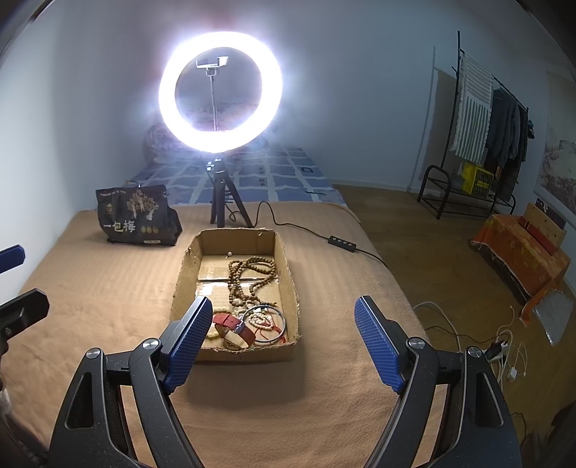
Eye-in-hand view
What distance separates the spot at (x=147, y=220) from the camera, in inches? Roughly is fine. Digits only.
18

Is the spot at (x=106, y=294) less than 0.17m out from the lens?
Nope.

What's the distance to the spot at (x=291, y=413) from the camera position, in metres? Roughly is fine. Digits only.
0.22

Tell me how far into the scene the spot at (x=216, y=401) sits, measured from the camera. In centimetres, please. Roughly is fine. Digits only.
22

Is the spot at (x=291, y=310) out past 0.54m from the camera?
Nope.

